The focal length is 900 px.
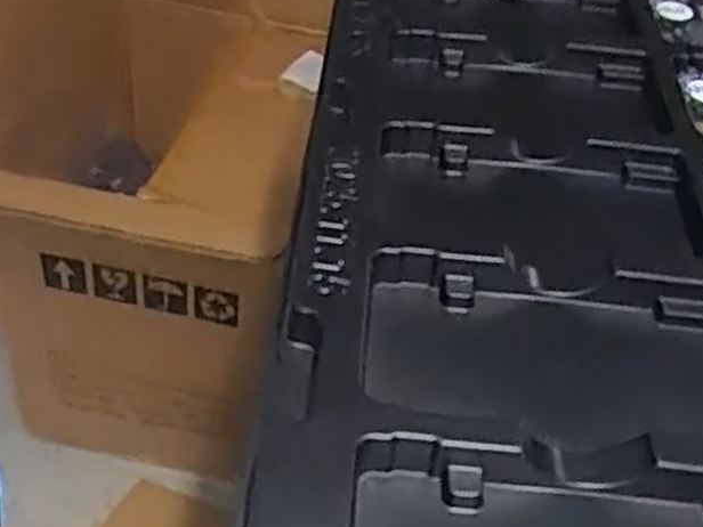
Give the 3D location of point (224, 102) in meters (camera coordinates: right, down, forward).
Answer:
(-0.148, -0.188, 1.051)

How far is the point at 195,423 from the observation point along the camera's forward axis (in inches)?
41.98

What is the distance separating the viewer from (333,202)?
1.164 ft

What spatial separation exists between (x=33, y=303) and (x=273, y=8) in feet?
1.608

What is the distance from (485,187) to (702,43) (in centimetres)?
16.8

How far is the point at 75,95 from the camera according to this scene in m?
1.051

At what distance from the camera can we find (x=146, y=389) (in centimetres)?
105.6

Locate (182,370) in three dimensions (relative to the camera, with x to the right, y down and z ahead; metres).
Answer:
(-0.192, 0.121, 1.026)

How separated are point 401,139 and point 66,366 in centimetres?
76.7

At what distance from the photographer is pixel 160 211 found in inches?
34.43

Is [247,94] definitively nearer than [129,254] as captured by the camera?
No

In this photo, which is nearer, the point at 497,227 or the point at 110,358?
the point at 497,227

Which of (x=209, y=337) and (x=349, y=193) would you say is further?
(x=209, y=337)

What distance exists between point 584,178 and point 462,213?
0.188 ft

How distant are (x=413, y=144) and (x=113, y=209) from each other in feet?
1.735

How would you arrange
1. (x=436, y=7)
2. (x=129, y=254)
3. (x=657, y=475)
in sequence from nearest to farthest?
(x=657, y=475), (x=436, y=7), (x=129, y=254)

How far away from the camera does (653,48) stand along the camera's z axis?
0.469 metres

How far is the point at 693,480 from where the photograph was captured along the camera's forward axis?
27.1 centimetres

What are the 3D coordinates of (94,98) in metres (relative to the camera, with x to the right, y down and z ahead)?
(-0.300, -0.193, 1.057)

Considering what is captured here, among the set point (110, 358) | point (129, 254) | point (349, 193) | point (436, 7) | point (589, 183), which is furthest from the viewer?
point (110, 358)

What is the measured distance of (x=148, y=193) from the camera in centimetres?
87.7

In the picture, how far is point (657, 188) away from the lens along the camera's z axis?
0.393m

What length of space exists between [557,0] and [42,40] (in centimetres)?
65.8
